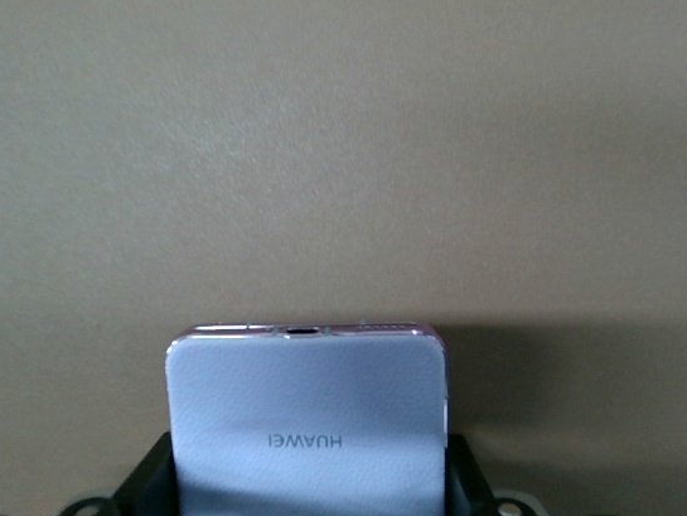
- I want to know how far the surface at (272, 237) is from the camera.
A: 7.1 centimeters B: 14.9 centimeters C: 31.2 centimeters
- B
- Depth reading at the pale lilac-white phone located at (305, 442)?
A: 12.6 centimeters B: 7.5 centimeters
- A
- the depth at the surface at (387, 490)?
A: 12.6 centimeters B: 22.8 centimeters
- A
